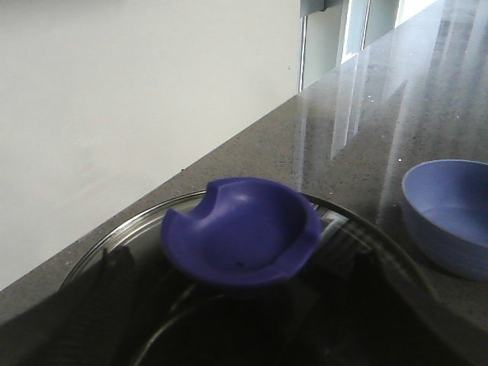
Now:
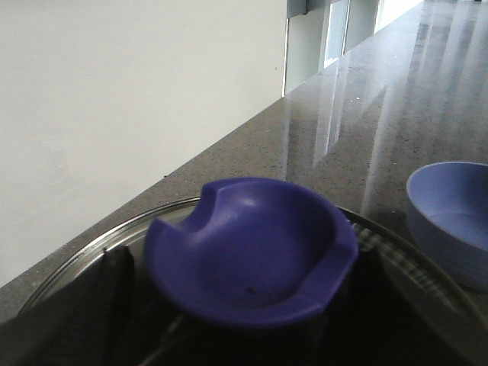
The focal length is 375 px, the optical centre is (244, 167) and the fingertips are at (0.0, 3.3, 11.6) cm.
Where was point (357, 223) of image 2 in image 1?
[345, 216]
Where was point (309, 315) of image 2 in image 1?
[277, 280]
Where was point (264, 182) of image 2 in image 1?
[256, 181]
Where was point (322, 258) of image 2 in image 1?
[294, 241]
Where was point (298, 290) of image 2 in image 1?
[272, 264]
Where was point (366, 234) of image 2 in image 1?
[352, 226]
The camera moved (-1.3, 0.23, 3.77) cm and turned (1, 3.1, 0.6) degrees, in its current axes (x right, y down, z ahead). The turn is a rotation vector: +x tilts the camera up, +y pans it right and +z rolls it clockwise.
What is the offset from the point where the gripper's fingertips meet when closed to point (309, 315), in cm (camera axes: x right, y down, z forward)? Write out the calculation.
Match in image 1: (277, 280)
Lens distortion: small
Corrected for the turn = (277, 280) rotated by (-1, -3.1, -0.6) degrees = (258, 287)
Parallax in x = 258 - 309 = -51 px
Pixels from centre = 258 - 244 = 14 px
Depth = (focal length × move right - pixels from centre × move ahead) / parallax = (375 × (-1.3) - 14 × 3.77) / (-51) = (-487.5 - 52.78) / (-51) = -540.28 / (-51) = 10.6 cm
Right of the camera = (x - centre x) × depth / focal length = (309 - 244) × 10.6 / 375 = 1.8 cm
Down from the camera = (y - centre y) × depth / focal length = (315 - 167) × 10.6 / 375 = 4.2 cm
From the fingertips = (right, down, depth) - fingertips = (1.8, 4.2, 10.6) - (0.0, 3.3, 11.6) = (1.8, 0.9, -1.0) cm
Between the fingers? yes
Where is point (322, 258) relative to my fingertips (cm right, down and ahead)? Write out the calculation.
Match in image 1: (294, 241)
Lens distortion: small
Corrected for the turn = (294, 241) rotated by (-1, -3.1, -0.6) degrees = (274, 247)
Parallax in x = 274 - 322 = -48 px
Pixels from centre = 274 - 244 = 30 px
Depth = (focal length × move right - pixels from centre × move ahead) / parallax = (375 × (-1.3) - 30 × 3.77) / (-48) = (-487.5 - 113.1) / (-48) = -600.6 / (-48) = 12.5 cm
Right of the camera = (x - centre x) × depth / focal length = (322 - 244) × 12.5 / 375 = 2.6 cm
Down from the camera = (y - centre y) × depth / focal length = (258 - 167) × 12.5 / 375 = 3.0 cm
From the fingertips = (right, down, depth) - fingertips = (2.6, 3.0, 12.5) - (0.0, 3.3, 11.6) = (2.6, -0.3, 0.9) cm
Between the fingers? maybe
